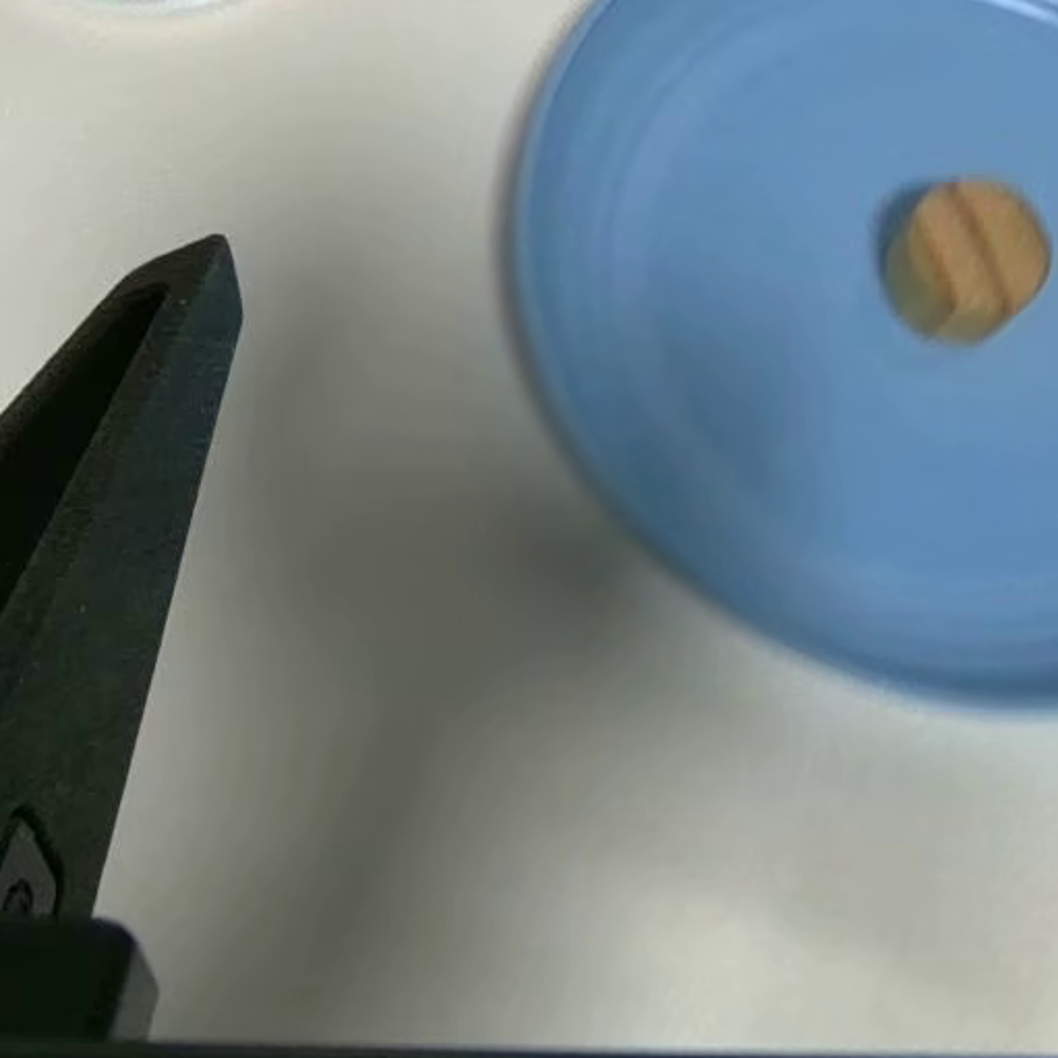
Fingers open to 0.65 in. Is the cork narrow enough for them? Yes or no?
no
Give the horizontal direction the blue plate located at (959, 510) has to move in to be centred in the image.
left
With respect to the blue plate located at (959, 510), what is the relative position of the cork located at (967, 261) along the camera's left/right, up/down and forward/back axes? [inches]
right: 0.0 in, up: 2.1 in, back: 0.2 in
